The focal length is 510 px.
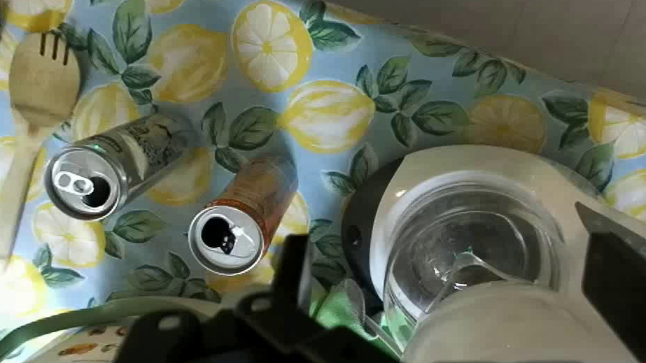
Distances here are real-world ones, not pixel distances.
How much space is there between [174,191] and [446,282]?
282mm

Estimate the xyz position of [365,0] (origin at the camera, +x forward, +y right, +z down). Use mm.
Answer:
(1223, 103, -431)

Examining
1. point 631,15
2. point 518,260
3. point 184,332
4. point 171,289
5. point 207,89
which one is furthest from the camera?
point 631,15

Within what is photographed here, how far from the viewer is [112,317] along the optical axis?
49.0 cm

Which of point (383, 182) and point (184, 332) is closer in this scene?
point (184, 332)

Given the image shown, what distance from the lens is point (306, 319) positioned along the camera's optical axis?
0.109m

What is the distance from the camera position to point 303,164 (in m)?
0.505

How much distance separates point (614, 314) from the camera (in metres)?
0.137

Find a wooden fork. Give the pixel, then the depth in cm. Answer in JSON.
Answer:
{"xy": [40, 96], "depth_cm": 50.9}

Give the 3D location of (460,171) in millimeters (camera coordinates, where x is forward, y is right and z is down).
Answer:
(438, 120, -8)

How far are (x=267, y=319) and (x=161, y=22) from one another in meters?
0.429

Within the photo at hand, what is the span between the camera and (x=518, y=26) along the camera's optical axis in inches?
47.19

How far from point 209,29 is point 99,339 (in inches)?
11.61

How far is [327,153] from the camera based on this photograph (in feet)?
1.638

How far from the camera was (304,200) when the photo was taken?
0.515 meters

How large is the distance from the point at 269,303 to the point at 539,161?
0.385 metres

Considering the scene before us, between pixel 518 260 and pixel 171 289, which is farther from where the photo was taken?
pixel 171 289

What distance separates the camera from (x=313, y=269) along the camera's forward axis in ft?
1.754
